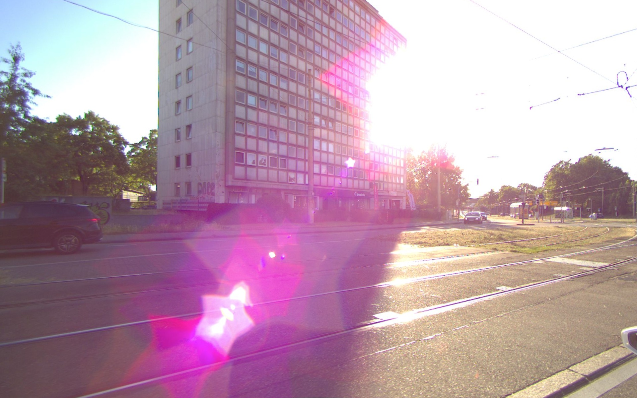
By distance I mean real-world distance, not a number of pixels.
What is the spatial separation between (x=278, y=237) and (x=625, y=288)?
12.6 metres

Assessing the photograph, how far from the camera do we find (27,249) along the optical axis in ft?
35.4

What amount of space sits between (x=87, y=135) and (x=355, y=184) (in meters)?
33.6

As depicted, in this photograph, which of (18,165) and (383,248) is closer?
(383,248)

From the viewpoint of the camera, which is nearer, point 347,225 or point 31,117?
point 31,117

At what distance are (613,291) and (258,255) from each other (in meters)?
7.86

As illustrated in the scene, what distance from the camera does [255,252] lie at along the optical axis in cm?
1028

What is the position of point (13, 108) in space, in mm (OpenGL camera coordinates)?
(-13861, 4016, -14711)

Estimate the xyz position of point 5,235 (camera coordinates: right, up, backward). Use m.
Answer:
(-9.40, -0.99, -9.75)

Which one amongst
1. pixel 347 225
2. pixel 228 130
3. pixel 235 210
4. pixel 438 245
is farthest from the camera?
pixel 228 130

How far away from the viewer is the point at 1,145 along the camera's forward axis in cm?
1552

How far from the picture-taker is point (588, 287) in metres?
5.95

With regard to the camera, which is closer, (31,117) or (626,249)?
(626,249)

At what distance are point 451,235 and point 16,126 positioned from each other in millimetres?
20665

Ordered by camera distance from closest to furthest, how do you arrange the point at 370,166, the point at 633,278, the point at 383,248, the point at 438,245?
the point at 633,278 → the point at 383,248 → the point at 438,245 → the point at 370,166

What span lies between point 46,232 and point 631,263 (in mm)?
16830

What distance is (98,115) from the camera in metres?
40.5

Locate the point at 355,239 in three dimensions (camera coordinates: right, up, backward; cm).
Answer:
(152, -165, -1452)

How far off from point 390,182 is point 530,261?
48.3 meters

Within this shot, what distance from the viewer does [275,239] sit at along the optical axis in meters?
15.1

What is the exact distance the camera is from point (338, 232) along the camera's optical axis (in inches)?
787

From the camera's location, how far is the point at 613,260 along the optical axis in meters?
9.20

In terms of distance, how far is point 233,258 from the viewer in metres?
8.97
